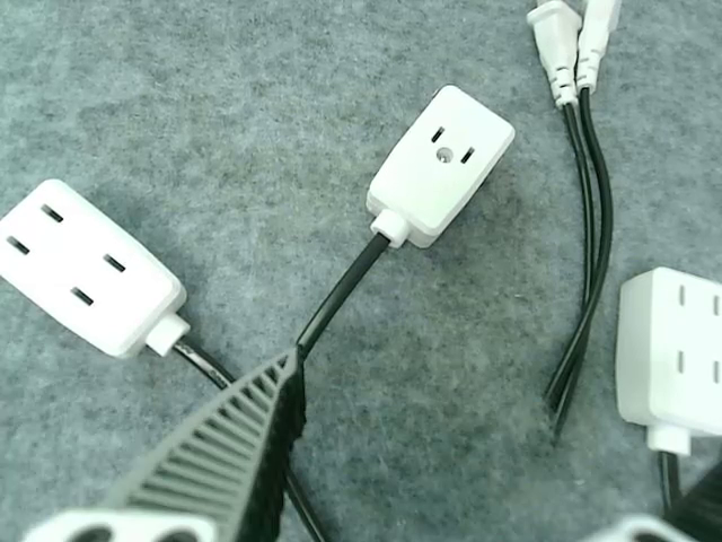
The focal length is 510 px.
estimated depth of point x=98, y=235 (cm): 12.0
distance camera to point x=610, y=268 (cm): 15.1
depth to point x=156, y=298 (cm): 12.0
